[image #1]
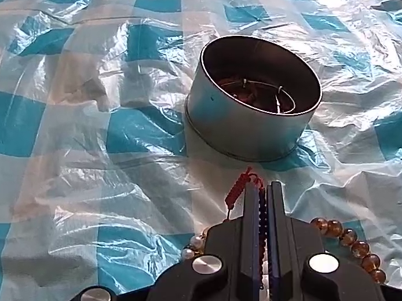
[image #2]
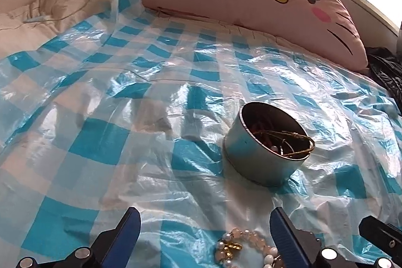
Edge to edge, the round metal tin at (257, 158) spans 9 cm.
